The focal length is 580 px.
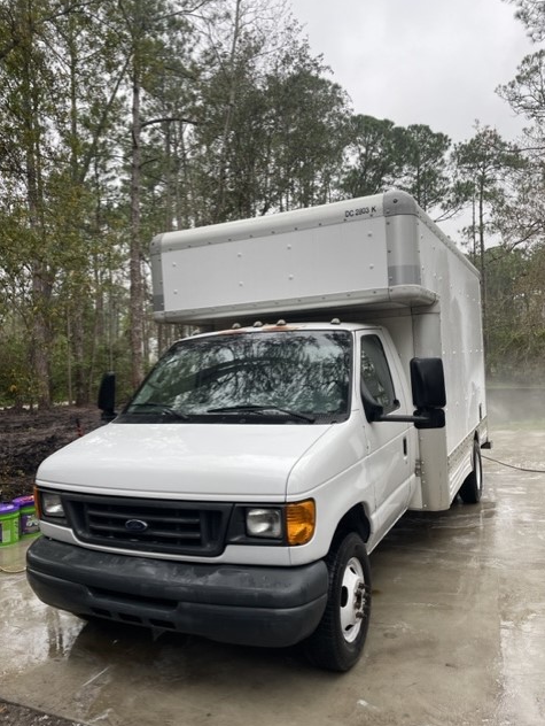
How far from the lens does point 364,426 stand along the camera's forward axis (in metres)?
3.73

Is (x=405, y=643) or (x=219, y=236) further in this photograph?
(x=219, y=236)

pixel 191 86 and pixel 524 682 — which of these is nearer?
pixel 524 682

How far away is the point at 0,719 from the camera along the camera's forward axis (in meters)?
3.01

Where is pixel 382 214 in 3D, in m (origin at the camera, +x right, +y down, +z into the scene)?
(0.84, -1.13, 4.42)

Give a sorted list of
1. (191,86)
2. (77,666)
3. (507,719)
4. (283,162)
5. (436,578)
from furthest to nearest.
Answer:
1. (283,162)
2. (191,86)
3. (436,578)
4. (77,666)
5. (507,719)

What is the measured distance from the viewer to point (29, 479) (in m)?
8.02

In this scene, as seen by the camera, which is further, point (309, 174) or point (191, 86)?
point (309, 174)

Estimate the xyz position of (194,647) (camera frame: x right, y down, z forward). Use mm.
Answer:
(-499, 1818, 3710)

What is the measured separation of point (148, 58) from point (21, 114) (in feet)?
10.8

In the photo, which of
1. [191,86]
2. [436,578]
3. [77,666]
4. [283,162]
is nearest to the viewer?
[77,666]

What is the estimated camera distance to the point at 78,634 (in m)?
3.95

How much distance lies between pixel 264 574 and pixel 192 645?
127 centimetres

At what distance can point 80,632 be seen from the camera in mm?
3981

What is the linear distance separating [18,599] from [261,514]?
2792 mm

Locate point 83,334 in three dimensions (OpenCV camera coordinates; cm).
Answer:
(-876, -130, 2681)

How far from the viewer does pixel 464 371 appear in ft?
20.7

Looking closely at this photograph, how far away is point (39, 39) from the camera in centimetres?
718

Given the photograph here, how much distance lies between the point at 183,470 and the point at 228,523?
36 cm

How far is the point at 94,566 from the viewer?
10.3 feet

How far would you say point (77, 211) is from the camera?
801 centimetres

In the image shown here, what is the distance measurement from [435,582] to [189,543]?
2.50 meters

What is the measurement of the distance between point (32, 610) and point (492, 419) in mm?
15295
